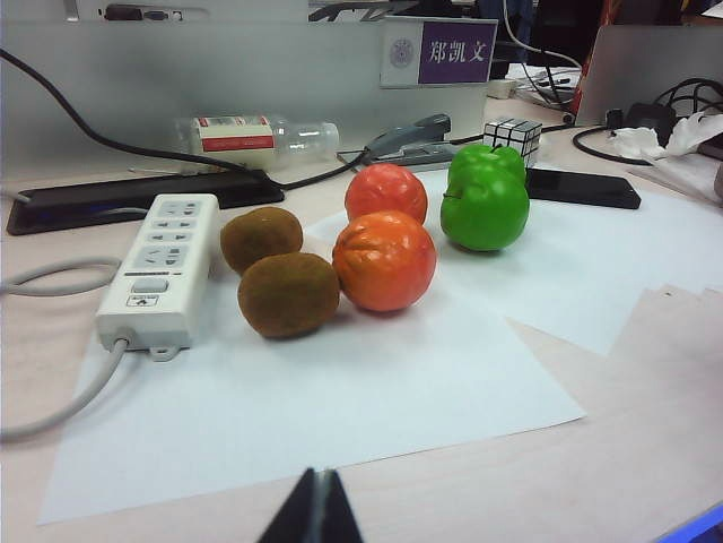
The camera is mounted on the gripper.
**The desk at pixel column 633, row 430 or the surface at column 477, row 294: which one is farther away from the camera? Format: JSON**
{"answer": "surface at column 477, row 294"}

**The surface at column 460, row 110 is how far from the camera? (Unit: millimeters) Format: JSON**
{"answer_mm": 783}

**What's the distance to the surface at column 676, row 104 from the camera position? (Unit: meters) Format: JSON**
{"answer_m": 0.948}

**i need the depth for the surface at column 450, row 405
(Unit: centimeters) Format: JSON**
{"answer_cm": 31.7}

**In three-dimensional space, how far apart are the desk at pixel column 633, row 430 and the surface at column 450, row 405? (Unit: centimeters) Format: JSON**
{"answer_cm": 10.8}

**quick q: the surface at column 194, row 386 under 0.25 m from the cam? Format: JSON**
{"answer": false}

